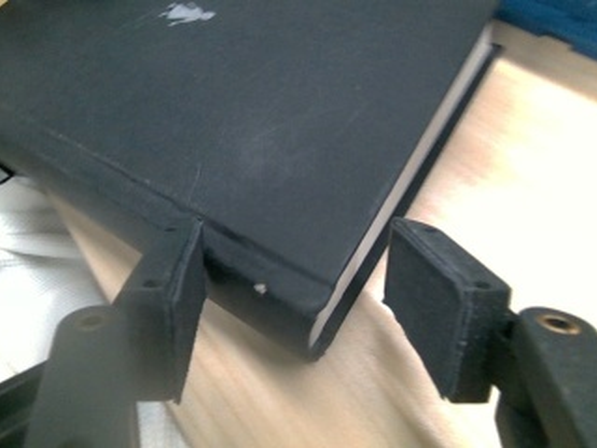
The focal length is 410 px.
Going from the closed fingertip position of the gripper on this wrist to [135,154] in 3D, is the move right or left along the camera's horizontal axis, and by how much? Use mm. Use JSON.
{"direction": "left", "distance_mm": 47}

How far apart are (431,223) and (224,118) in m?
0.076

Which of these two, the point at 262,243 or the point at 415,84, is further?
the point at 415,84

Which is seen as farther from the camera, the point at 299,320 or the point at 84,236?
the point at 84,236

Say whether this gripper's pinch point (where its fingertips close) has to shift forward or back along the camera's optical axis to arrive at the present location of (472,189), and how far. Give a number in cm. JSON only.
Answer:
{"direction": "forward", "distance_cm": 3.2}

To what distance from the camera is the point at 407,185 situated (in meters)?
0.127

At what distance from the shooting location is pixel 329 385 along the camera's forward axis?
0.393 feet

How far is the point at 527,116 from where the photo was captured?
0.512 feet

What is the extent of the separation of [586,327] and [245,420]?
0.089 meters

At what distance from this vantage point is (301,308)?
0.087 meters

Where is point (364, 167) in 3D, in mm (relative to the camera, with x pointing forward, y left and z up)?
(100, -16, 14)

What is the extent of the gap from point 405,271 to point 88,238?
12.7 centimetres

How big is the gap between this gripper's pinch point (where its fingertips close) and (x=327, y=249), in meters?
0.023

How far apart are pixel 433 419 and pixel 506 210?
0.231ft

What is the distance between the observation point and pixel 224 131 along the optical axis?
0.387ft

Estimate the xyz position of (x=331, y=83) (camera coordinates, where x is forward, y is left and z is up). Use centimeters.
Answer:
(12.4, -1.0, 4.3)

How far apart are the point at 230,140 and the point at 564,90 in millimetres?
129

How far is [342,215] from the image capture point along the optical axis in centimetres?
9.4

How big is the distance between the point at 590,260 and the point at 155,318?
0.127m

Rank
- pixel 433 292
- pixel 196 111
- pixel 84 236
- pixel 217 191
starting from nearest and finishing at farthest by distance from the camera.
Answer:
pixel 433 292, pixel 217 191, pixel 196 111, pixel 84 236

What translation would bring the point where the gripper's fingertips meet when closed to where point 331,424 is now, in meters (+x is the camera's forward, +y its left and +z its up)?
(0.002, -0.011, -0.050)

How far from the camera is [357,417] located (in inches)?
4.53

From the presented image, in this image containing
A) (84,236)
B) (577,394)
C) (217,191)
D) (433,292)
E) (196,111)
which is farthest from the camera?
(84,236)

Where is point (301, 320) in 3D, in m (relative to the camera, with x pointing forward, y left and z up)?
(0.089, 0.000, -0.021)

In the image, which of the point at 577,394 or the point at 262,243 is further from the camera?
the point at 262,243

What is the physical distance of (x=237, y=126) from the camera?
0.119m

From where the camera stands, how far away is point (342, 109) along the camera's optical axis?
0.116 meters
